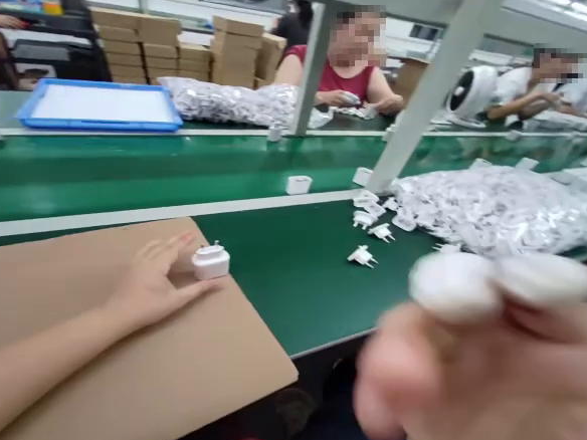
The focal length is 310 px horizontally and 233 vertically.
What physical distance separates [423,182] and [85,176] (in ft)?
2.272

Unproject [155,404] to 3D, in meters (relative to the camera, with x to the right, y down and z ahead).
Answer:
(-0.131, 0.232, 0.279)

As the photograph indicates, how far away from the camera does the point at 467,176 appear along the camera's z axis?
2.280 ft

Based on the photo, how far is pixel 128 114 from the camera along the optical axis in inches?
34.93

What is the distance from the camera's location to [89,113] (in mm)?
864

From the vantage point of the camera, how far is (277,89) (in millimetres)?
1068

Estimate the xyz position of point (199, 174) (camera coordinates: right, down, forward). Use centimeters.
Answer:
(-21.6, -13.6, 74.8)

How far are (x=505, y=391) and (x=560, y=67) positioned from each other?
193.8 centimetres

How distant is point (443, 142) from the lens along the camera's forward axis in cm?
157.1

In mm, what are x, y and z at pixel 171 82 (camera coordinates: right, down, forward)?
(-393, -584, 1091)

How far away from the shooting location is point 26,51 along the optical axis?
2.181 metres

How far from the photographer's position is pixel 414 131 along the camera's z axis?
609mm

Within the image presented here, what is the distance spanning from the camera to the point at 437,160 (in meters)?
1.706

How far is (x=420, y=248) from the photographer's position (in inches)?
22.94
